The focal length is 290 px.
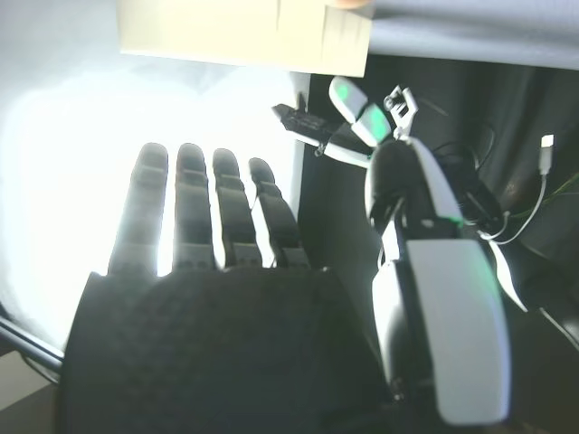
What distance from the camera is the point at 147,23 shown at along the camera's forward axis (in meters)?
0.20

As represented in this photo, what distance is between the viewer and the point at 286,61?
25.8 centimetres

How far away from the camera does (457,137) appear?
72.5cm

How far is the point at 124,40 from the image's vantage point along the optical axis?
0.672 ft

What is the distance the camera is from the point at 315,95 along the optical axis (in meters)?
0.77

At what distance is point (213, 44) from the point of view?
0.726 ft

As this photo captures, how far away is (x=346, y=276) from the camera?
877 millimetres

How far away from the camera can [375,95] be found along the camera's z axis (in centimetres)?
77.2
